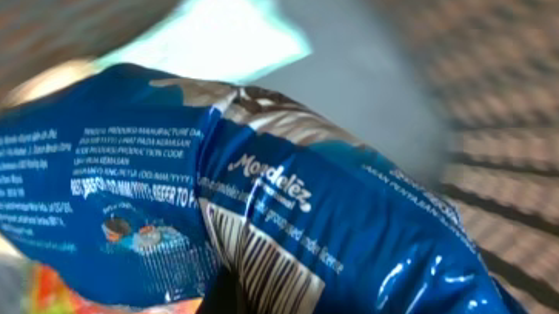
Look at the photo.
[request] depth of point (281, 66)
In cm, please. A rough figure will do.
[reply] It's roughly 37 centimetres from the lens.
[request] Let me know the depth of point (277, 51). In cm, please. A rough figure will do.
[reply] Somewhere near 36 centimetres.
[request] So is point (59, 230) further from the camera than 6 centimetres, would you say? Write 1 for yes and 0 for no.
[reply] 1
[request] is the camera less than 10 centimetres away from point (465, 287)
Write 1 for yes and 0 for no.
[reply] 1
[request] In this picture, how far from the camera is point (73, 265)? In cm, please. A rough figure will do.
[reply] 11 centimetres, roughly.
